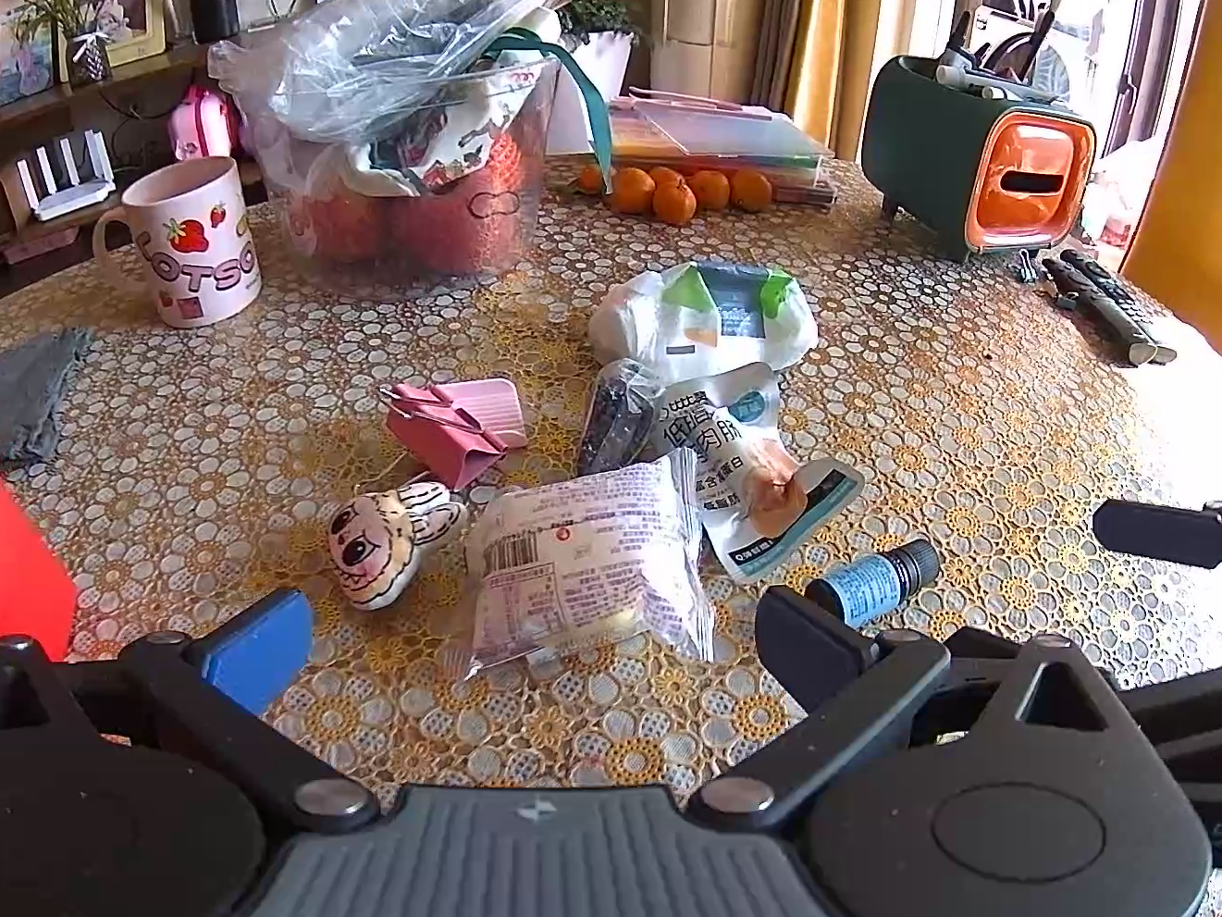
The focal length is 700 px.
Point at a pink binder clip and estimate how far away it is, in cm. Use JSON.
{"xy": [457, 442], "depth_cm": 29.0}
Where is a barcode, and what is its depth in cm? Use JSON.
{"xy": [513, 551], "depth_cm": 23.5}
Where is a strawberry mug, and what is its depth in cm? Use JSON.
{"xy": [184, 217], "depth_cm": 36.6}
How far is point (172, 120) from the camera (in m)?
1.386
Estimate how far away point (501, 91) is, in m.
0.394
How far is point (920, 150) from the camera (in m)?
0.460
